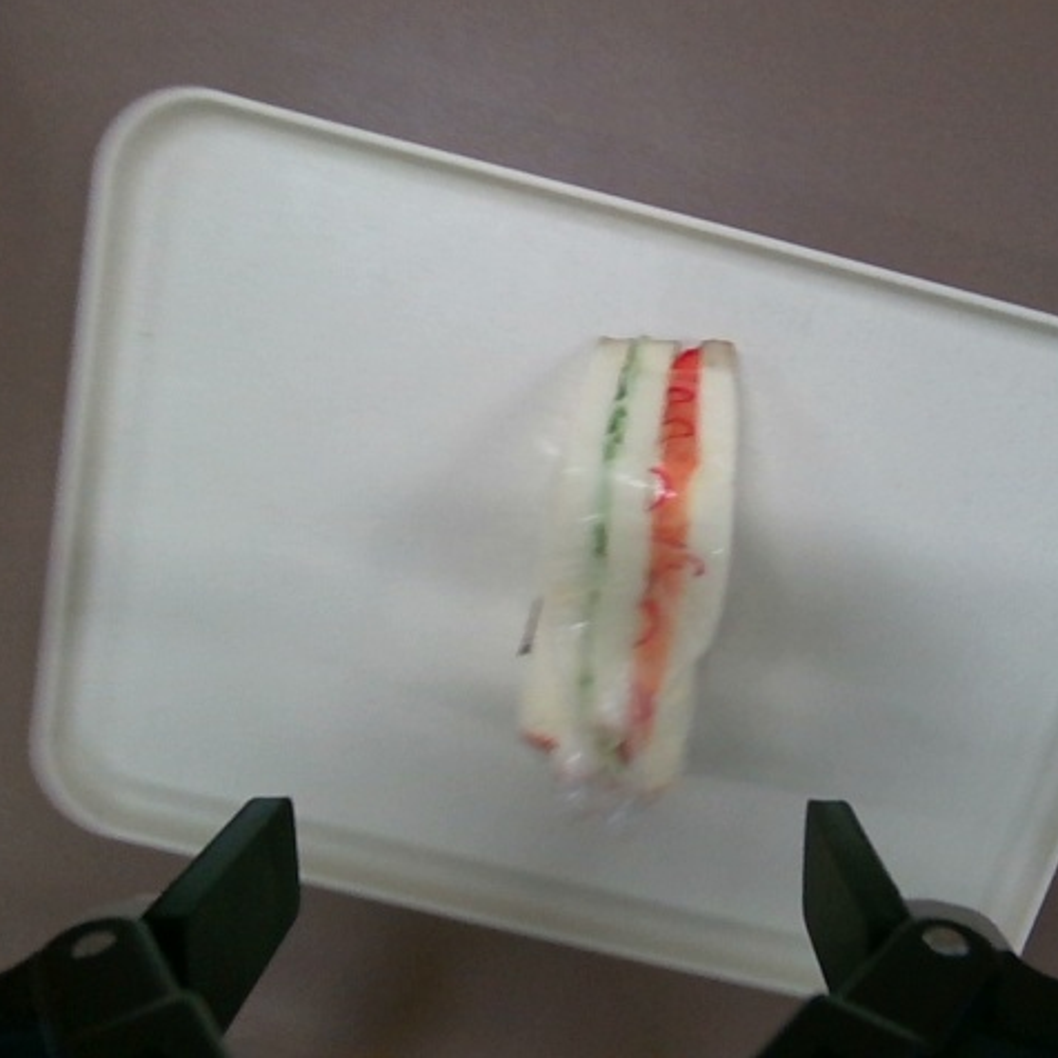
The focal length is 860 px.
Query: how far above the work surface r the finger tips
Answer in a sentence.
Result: The tips are 6.0 inches up.
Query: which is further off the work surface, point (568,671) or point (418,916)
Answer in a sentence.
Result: Point (568,671) is higher.
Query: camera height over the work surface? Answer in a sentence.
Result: It's 11.8 inches up.
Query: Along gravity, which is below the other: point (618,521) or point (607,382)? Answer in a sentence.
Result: Point (607,382) is lower.
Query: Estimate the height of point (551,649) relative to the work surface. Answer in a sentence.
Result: It's 2.4 inches up.
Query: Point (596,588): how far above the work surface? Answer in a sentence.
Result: It's 2.6 inches up.
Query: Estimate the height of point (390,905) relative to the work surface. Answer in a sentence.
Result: Its height is 0.0 inches.
